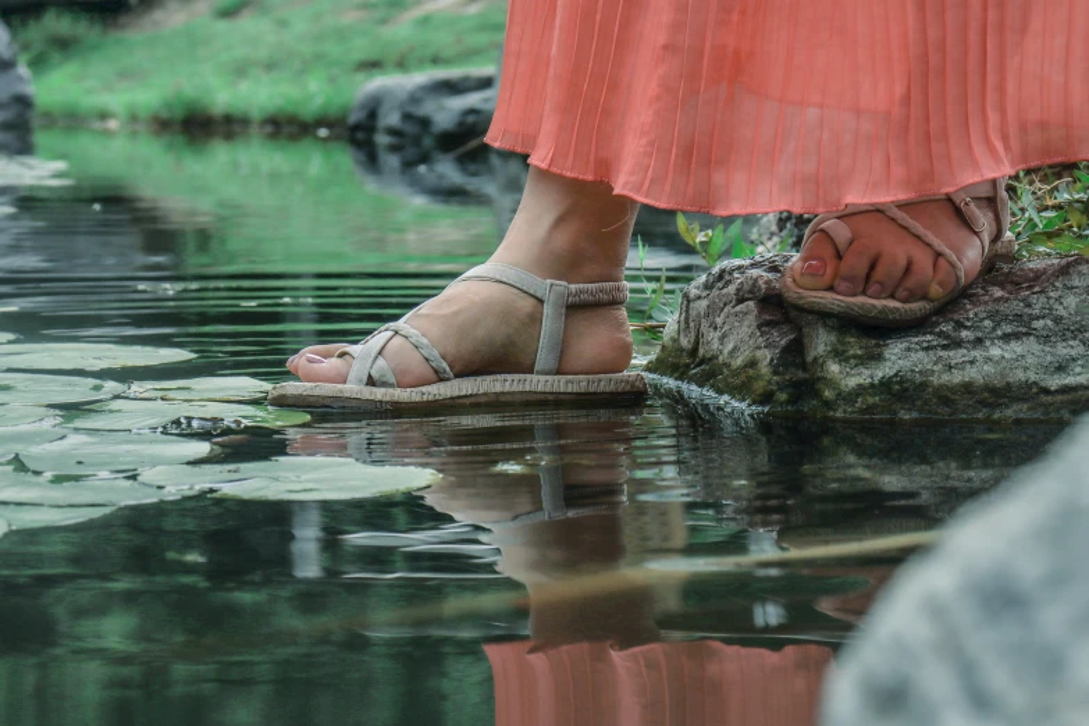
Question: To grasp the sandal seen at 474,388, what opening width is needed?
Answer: Roughly 0.089 meters.

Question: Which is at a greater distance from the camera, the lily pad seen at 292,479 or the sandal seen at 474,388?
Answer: The sandal.

